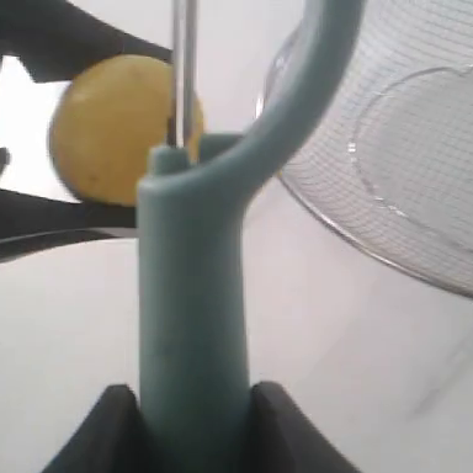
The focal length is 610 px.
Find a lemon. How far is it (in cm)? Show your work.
Pixel: (113, 111)
Edge pixels: (94, 200), (123, 56)
Span in pixels = √((123 − 94)² + (200 − 56)²) = 147 px
Real span ≈ 5.4 cm
Distance = focal length × real span / span in pixels = 610 × 5.4 / 147 = 22.4 cm
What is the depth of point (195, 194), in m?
0.10
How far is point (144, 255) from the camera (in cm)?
10.6
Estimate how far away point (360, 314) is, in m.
0.39
